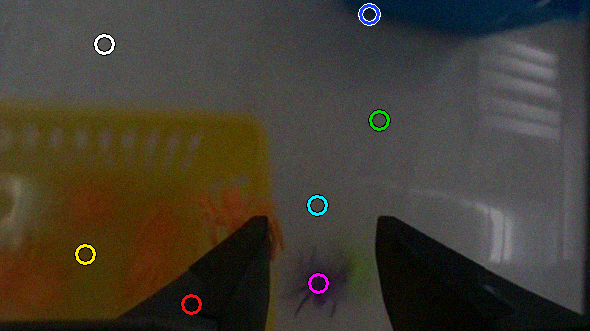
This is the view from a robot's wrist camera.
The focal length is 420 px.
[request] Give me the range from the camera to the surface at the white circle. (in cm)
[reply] approx. 16.6 centimetres
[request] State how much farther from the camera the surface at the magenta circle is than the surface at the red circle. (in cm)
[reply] approx. 12.5 centimetres
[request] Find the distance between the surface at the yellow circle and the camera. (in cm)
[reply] approx. 15.0 centimetres
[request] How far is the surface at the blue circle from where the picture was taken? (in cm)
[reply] approx. 23.6 centimetres
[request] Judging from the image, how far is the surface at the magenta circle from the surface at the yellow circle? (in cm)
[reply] approx. 9.7 centimetres
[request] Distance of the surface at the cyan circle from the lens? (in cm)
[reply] approx. 19.7 centimetres
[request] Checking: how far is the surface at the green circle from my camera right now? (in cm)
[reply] approx. 22.5 centimetres
